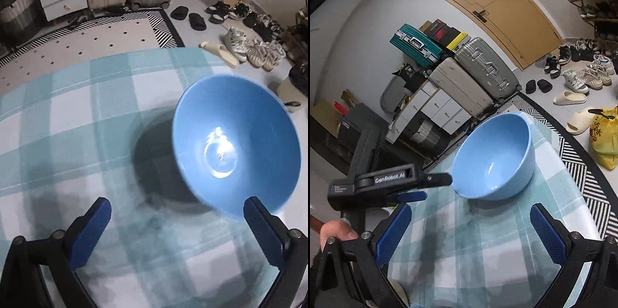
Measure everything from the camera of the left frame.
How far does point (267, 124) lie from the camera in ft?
0.616

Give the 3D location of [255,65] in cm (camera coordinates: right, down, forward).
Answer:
(64.5, -58.9, 85.0)

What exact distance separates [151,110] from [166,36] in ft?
3.050

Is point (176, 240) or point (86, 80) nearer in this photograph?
point (176, 240)

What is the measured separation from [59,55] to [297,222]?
174.5cm

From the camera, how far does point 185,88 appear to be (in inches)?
10.30

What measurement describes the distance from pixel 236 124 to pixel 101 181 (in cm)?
20.4

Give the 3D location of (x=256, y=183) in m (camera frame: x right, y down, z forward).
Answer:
(0.134, 0.040, 0.190)

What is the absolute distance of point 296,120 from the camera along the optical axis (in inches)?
31.18

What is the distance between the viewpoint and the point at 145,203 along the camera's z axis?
21.5cm

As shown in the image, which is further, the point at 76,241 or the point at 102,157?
the point at 102,157

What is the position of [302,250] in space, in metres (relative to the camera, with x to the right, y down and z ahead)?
(0.063, 0.044, 0.043)

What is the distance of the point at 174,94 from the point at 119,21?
3.648ft

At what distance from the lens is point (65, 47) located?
2.715ft

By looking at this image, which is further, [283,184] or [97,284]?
[97,284]

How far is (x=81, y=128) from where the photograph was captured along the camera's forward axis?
0.236m

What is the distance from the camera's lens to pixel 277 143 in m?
0.181

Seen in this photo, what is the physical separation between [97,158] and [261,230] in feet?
0.683

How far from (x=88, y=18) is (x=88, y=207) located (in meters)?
1.392

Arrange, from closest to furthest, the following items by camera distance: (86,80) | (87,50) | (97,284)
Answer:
(97,284) → (86,80) → (87,50)

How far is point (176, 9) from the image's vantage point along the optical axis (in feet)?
3.130

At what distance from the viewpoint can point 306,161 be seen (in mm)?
729

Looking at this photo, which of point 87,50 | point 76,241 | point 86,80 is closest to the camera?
point 76,241
